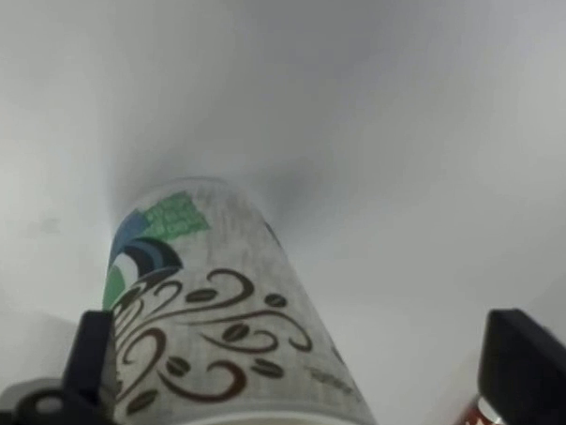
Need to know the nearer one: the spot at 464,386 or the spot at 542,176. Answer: The spot at 542,176
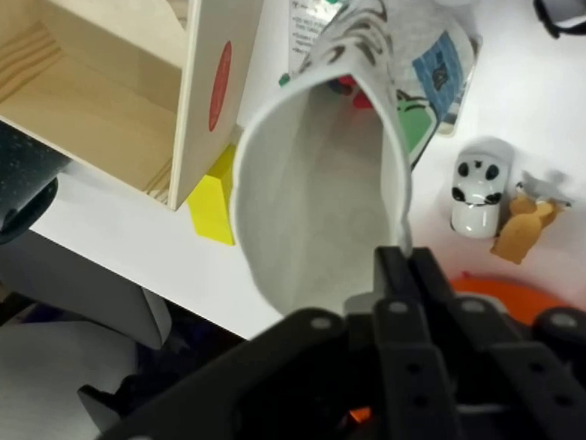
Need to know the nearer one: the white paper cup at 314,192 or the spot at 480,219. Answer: The white paper cup at 314,192
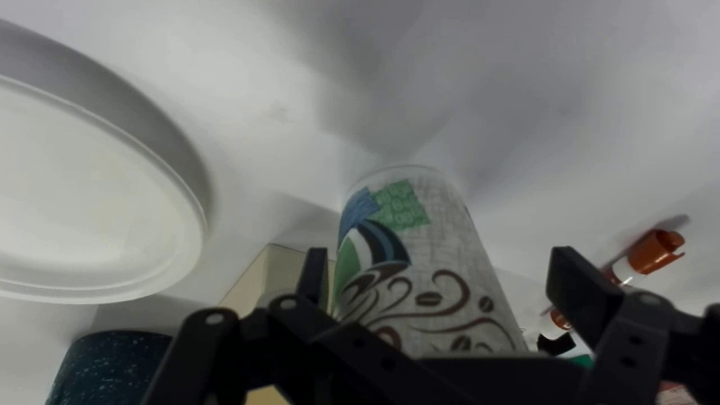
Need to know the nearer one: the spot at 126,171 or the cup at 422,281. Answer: The cup at 422,281
